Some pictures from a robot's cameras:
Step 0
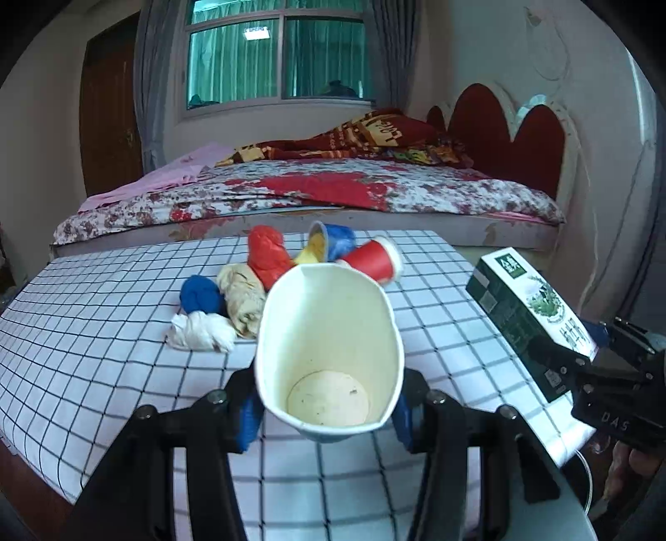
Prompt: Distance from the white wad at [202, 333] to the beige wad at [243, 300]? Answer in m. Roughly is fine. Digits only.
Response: 0.06

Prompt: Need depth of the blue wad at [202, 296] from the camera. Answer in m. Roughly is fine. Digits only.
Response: 0.28

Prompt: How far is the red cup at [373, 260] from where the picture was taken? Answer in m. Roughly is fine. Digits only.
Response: 0.32

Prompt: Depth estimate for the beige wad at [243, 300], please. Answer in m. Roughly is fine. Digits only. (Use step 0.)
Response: 0.27

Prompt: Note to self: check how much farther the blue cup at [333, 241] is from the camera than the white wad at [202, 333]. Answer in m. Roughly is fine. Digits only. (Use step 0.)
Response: 0.10

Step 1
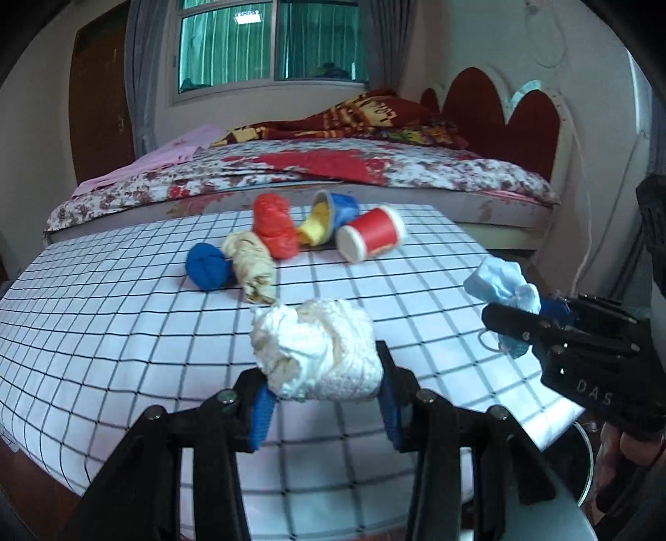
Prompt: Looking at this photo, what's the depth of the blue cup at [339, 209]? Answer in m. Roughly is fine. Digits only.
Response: 0.34

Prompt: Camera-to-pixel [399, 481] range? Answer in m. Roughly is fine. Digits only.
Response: 0.13

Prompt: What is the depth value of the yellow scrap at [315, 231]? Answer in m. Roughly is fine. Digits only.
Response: 0.35

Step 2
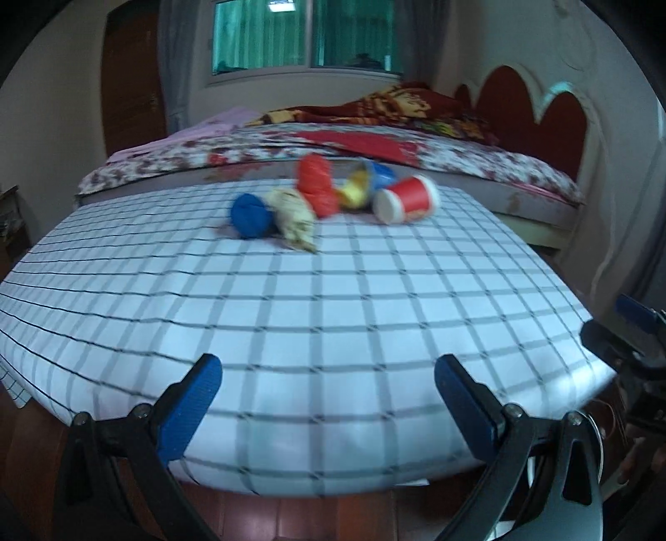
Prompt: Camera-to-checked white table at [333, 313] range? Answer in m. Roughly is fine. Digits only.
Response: 0.22

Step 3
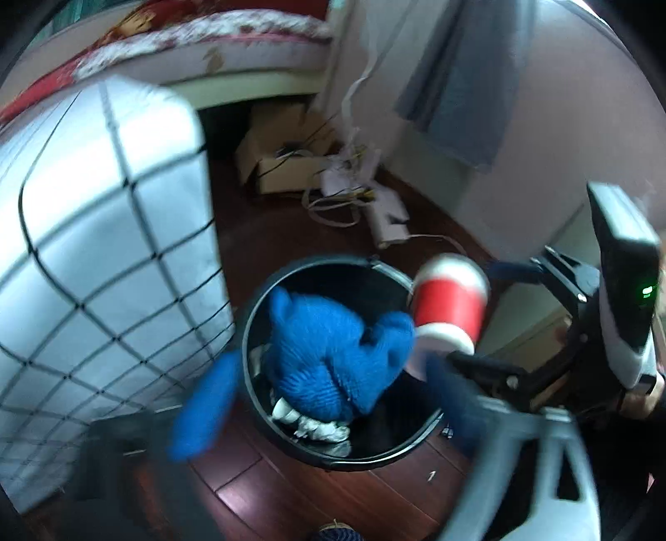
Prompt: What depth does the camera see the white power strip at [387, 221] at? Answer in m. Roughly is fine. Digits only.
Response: 0.67

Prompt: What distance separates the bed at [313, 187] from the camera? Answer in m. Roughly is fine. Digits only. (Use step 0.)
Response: 0.59

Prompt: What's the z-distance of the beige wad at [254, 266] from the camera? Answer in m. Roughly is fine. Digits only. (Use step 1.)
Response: 0.26

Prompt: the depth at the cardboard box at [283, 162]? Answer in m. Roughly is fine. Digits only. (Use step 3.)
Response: 0.66

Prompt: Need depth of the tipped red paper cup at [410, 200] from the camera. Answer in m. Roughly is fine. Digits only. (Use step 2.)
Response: 0.32

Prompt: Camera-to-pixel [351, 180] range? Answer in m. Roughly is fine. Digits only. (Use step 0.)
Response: 0.63

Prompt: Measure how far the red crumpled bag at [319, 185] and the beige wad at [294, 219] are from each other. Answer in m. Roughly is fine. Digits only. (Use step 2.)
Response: 0.09

